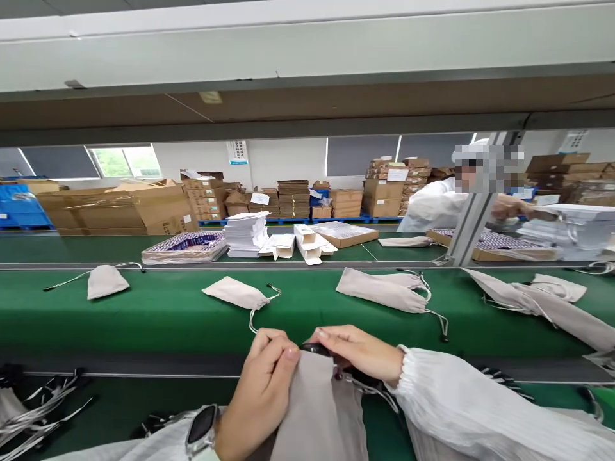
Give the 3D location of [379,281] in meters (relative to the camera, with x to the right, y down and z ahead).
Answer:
(0.161, 0.153, 0.463)

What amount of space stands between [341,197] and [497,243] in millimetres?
2651

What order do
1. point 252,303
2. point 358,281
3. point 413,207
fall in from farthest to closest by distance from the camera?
point 413,207
point 358,281
point 252,303

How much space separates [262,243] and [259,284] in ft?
0.706

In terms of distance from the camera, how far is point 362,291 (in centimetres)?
45.9

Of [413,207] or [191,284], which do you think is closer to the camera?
[191,284]

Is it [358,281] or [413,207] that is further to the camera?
[413,207]

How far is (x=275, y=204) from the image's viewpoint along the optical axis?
3.360m

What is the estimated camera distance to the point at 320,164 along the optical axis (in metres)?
4.256

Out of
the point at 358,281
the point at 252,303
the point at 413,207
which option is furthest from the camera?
the point at 413,207

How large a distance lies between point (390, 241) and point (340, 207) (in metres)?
2.594

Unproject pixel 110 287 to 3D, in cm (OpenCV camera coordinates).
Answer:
(-52.2, 20.2, 48.2)

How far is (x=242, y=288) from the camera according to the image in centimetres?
43.7

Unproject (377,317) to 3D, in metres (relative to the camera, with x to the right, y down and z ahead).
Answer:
(0.138, 0.232, 0.413)

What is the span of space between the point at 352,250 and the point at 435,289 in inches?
11.04

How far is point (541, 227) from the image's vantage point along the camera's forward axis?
0.738m

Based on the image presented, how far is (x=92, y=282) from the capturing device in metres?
0.499

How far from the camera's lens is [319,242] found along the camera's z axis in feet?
2.285

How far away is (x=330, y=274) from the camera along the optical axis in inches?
22.39

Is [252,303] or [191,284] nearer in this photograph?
[252,303]

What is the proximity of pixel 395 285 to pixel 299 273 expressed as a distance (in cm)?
24.8

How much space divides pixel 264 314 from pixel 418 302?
0.318 metres

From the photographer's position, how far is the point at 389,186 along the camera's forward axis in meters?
3.332
